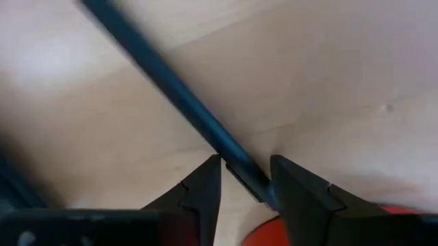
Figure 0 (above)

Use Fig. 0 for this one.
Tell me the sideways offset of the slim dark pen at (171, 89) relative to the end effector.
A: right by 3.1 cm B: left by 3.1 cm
B
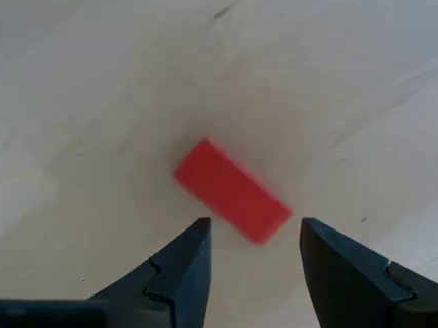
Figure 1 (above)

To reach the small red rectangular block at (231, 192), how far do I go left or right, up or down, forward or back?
left by 0.5 cm, up by 0.6 cm, forward by 2.1 cm
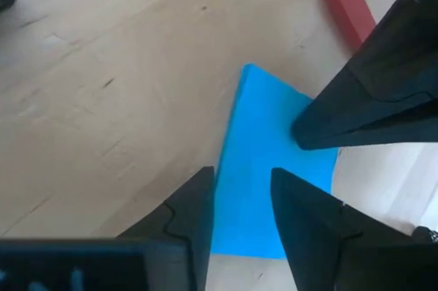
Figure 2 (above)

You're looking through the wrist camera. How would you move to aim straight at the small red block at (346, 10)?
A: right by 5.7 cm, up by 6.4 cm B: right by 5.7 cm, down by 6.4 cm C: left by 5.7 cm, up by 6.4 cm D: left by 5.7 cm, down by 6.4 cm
A
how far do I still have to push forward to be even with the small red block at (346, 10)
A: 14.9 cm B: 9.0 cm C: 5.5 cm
C
